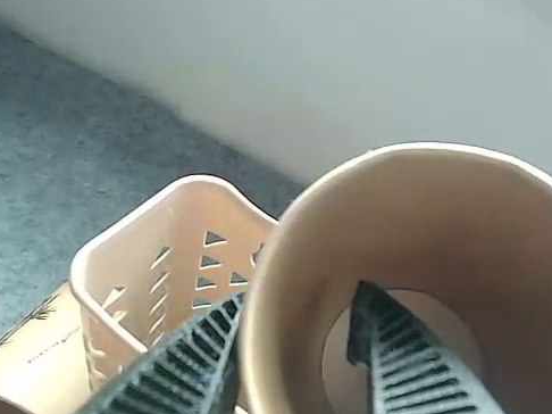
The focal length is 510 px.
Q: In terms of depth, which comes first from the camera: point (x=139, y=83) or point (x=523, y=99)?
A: Should be point (x=523, y=99).
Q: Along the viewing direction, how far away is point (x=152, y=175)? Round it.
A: Looks like 43 cm.
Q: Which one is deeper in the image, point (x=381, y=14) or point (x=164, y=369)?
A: It would be point (x=381, y=14).
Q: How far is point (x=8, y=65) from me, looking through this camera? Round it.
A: About 50 cm.
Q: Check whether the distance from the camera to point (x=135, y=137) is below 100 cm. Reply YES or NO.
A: YES
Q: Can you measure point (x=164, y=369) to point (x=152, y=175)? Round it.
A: They're about 35 cm apart.
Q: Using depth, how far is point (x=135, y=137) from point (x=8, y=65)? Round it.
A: Approximately 15 cm.
